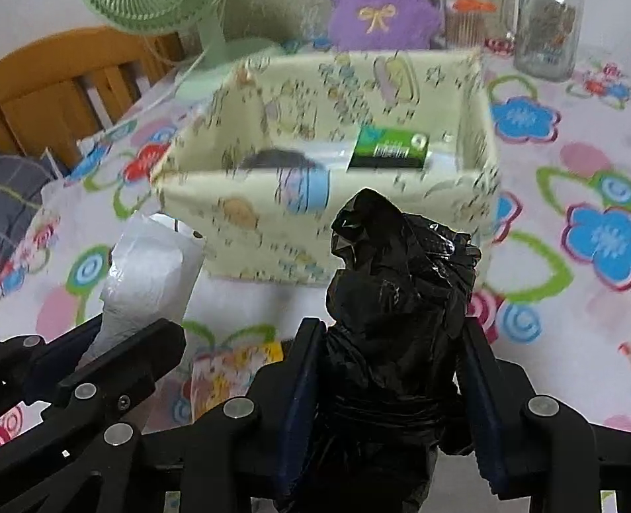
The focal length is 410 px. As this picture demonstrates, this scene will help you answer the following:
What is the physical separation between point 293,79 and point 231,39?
1.319ft

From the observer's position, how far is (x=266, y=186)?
204 mm

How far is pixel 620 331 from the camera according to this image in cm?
20.2

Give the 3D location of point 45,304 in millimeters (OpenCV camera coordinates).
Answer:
(-258, 49, 323)

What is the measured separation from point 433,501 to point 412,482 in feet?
0.340

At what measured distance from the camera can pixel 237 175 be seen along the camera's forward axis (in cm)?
20.8

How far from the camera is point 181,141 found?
25.1cm

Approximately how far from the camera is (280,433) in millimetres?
78

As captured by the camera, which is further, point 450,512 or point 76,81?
point 76,81

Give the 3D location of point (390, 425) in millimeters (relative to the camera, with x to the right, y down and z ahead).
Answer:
(18, 45, 100)

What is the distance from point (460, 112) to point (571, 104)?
18.2 cm

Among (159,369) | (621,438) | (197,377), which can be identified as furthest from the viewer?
(197,377)

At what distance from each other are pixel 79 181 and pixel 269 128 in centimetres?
27.5

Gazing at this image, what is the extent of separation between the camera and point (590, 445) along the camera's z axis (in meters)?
0.057

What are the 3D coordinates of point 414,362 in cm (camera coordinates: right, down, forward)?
(2.5, 2.8, 10.1)

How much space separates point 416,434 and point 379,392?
0.63 inches

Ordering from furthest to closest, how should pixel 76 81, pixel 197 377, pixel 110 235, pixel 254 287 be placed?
pixel 76 81, pixel 110 235, pixel 254 287, pixel 197 377

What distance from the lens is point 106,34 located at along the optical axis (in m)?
0.613

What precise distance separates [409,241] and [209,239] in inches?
6.56

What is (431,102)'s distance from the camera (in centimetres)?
29.6

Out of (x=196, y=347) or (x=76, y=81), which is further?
(x=76, y=81)

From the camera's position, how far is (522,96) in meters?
0.383

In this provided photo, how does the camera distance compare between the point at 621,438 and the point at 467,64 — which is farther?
the point at 467,64
